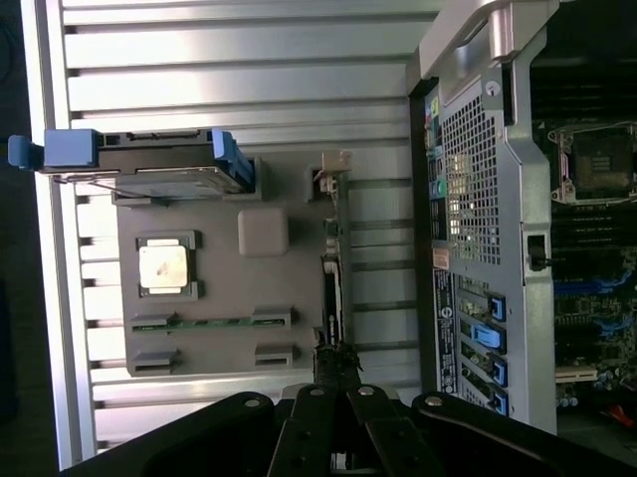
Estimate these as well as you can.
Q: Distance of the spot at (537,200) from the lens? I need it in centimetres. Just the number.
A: 21.3
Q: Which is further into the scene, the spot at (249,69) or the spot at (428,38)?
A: spot at (249,69)
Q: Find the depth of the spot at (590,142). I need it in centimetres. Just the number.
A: 36.3
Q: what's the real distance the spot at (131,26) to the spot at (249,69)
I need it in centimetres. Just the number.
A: 11.8
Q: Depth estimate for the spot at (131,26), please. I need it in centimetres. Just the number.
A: 36.8
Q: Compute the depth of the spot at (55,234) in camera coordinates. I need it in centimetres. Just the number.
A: 37.2
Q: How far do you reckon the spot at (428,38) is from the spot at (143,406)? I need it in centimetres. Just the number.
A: 41.9
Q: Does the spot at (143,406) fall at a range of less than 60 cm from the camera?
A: Yep.
